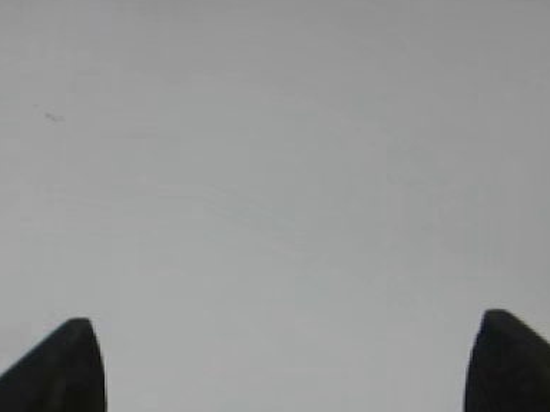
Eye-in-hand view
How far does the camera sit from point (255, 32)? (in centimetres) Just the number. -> 49.7
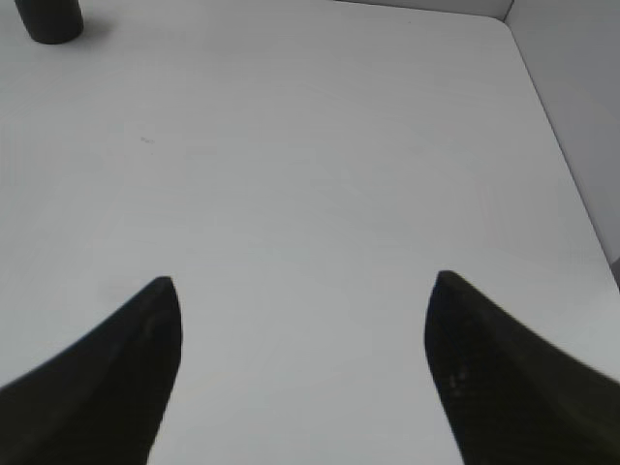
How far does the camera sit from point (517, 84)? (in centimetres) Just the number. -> 52.3
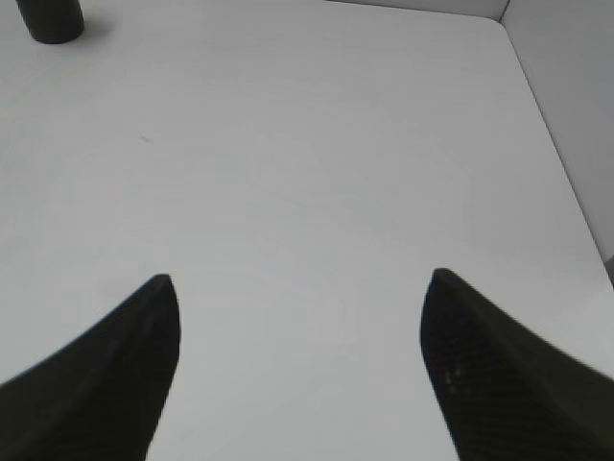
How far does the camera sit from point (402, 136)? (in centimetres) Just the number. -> 45.8
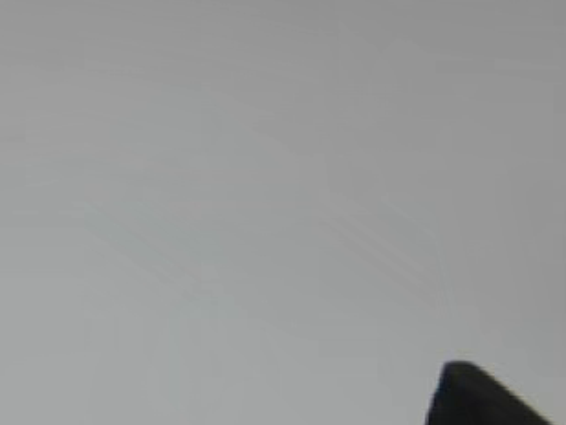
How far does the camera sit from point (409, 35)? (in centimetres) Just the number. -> 50.8
